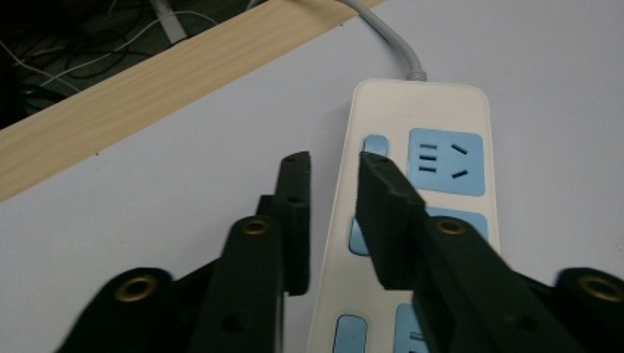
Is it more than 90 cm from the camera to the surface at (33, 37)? Yes
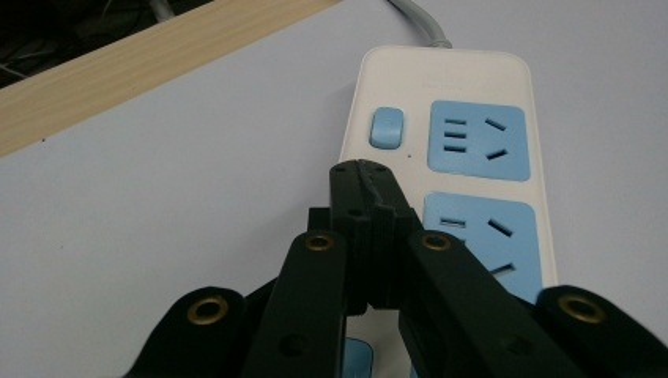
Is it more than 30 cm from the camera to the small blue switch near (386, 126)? No
